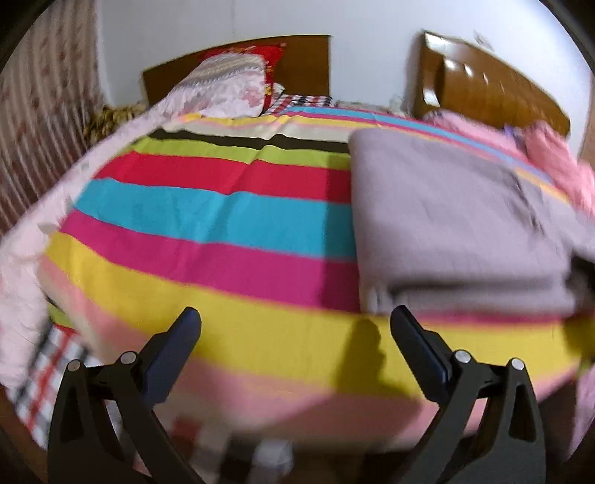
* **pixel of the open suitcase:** not found
